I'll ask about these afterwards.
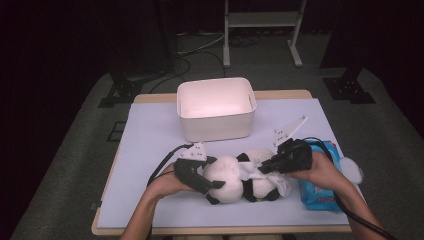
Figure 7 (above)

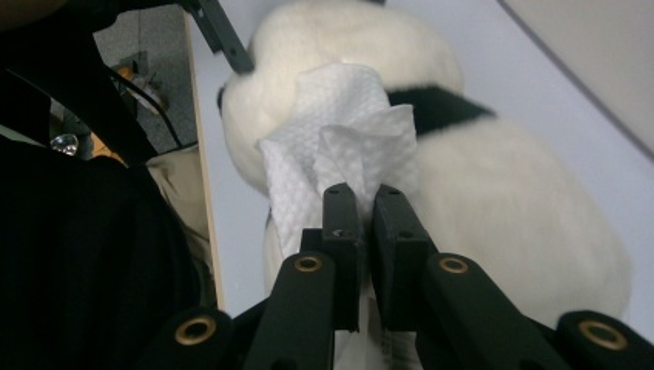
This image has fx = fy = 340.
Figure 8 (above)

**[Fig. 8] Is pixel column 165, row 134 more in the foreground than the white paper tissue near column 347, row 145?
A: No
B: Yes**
A

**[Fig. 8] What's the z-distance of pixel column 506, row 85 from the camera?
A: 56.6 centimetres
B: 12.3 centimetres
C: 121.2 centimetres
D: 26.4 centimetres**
D

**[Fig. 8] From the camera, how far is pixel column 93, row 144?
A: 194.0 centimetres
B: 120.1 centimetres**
B

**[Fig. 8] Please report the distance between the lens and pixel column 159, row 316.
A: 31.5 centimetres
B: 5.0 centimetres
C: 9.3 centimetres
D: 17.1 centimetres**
A

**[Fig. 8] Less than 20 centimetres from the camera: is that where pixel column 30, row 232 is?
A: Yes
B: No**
B

